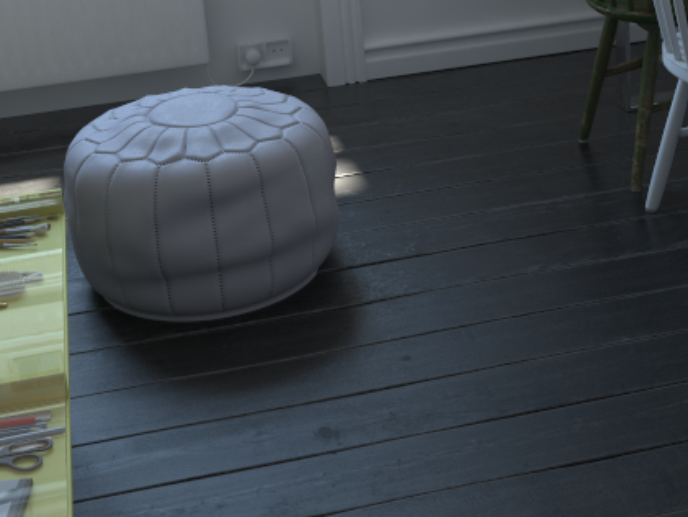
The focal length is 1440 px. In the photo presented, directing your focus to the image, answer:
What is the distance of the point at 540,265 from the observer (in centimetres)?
324

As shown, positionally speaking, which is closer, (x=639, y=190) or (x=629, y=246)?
(x=629, y=246)

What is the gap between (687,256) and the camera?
10.6 ft

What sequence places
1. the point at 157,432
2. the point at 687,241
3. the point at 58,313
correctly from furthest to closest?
the point at 58,313
the point at 687,241
the point at 157,432

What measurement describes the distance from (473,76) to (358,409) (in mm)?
1860

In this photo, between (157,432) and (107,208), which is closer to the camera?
(157,432)

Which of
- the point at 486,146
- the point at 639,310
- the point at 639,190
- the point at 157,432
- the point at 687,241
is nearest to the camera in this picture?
the point at 157,432

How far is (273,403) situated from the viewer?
112 inches

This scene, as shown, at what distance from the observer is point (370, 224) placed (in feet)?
11.5

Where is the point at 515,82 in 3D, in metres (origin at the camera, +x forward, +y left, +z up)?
(4.32, -0.52, 0.53)

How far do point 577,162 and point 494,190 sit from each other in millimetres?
268

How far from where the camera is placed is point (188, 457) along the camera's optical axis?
8.86 ft

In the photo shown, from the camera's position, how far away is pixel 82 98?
4.44 metres

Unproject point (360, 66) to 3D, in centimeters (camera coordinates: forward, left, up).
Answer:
(441, -5, 59)

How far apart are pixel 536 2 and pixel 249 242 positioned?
70.8 inches

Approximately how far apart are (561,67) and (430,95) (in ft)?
1.47

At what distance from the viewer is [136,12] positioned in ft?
14.0

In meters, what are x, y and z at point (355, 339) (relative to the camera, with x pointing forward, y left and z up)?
(3.02, -0.02, -0.16)

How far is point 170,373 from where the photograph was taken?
117 inches

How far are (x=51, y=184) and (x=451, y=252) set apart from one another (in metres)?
1.19

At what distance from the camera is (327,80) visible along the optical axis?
4419mm

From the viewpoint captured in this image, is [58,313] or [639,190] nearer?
[639,190]

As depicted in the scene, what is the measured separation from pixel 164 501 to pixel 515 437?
0.62 metres
